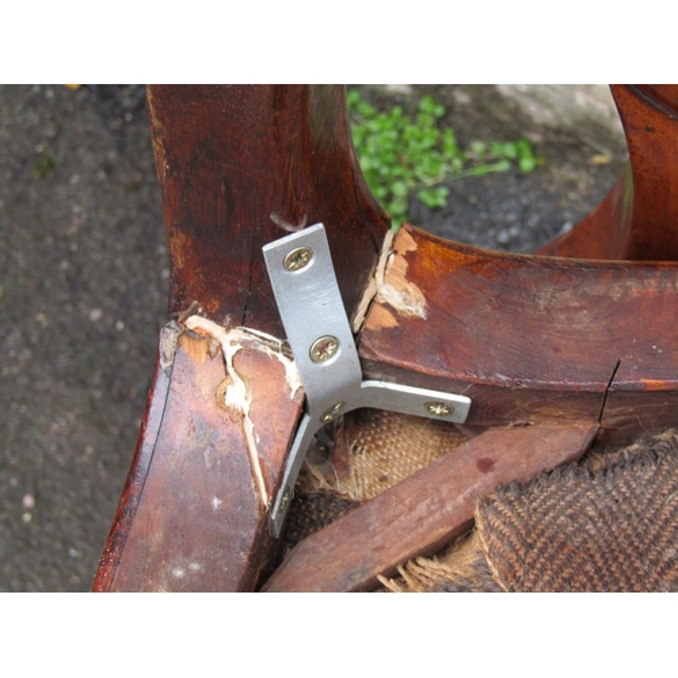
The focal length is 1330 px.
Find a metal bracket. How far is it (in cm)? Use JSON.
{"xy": [331, 354], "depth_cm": 36.2}
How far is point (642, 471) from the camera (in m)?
0.376
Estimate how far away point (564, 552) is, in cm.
35.8
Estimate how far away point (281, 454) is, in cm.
36.2
